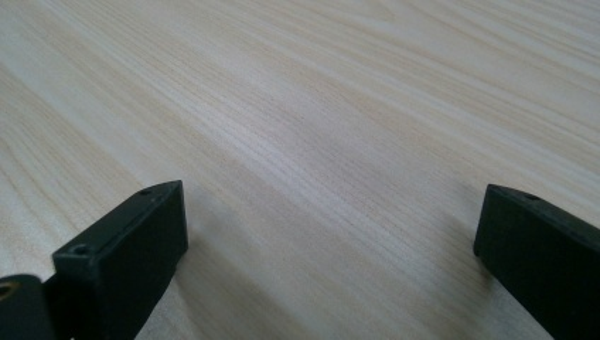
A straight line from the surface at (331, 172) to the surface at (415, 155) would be 3.2 centimetres long.
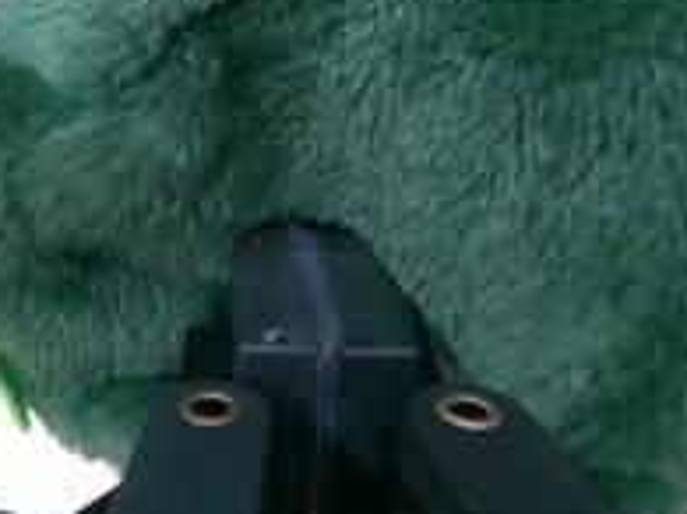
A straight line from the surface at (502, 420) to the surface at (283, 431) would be 2.1 centimetres long.
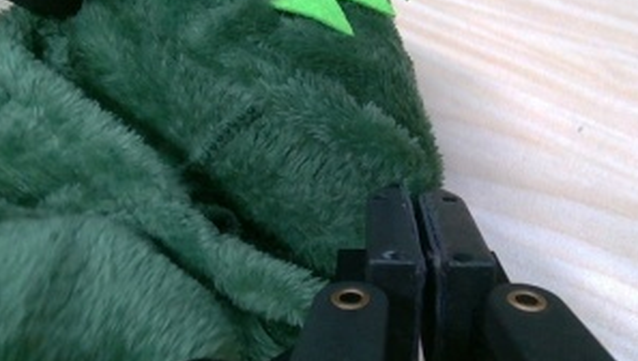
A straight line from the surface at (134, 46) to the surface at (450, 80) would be 11.8 centimetres long.
